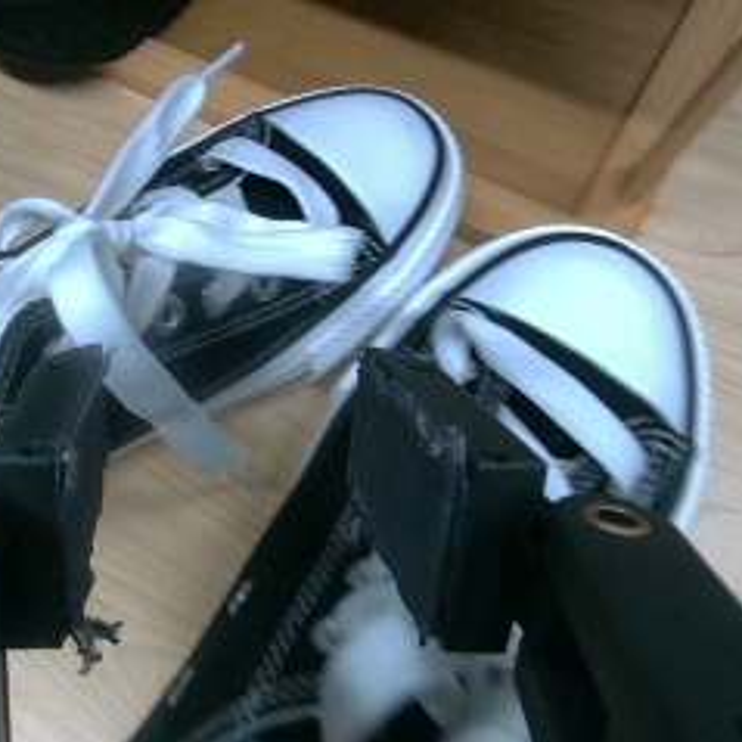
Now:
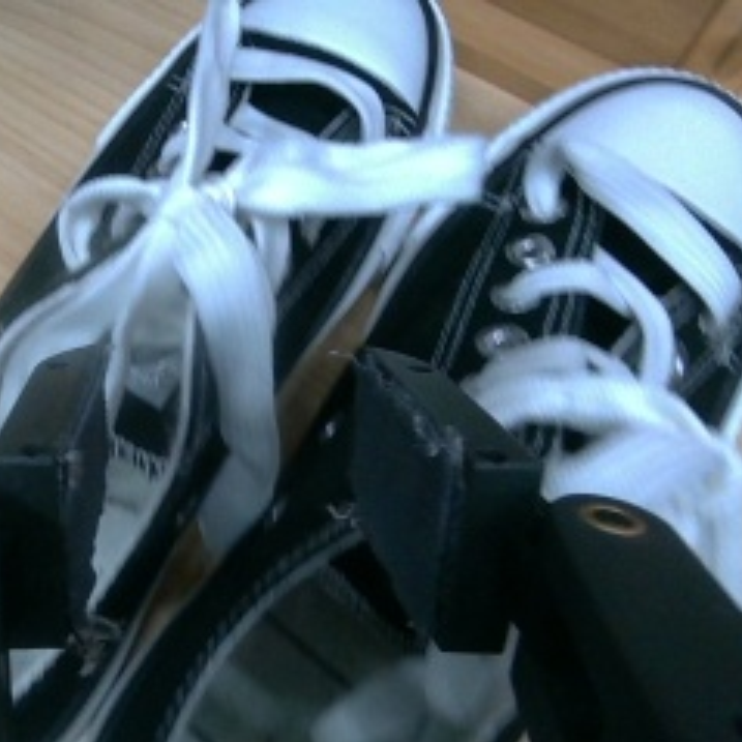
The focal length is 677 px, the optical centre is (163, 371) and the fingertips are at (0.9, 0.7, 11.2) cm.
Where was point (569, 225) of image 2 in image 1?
[477, 386]
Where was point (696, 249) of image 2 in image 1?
[594, 421]
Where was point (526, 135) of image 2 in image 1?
[446, 288]
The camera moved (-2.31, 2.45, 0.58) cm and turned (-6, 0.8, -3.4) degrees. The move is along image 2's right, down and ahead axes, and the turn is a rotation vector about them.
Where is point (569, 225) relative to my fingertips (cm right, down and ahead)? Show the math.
Same point in image 1: (477, 386)
Lens distortion: small
Without the rotation = (477, 386) rotated by (6, -0.8, 3.4) degrees = (467, 333)
Shift in y = 333 - 225 = 108 px
Pixels from centre = 333 - 371 = -38 px
Depth = (focal length · move down - pixels from centre · move ahead) / shift = (677 · 2.45 - (-38) · 0.58) / 108 = (1658.65 - (-22.04)) / 108 = 1680.69 / 108 = 15.6 cm
Right of the camera = (x - centre x) · depth / focal length = (569 - 163) · 15.6 / 677 = 9.4 cm
Down from the camera = (y - centre y) · depth / focal length = (225 - 371) · 15.6 / 677 = -3.4 cm
From the fingertips = (right, down, depth) - fingertips = (9.4, -3.4, 15.6) - (0.9, 0.7, 11.2) = (8.5, -4.1, 4.4) cm
Is that point where the fingertips would close? no
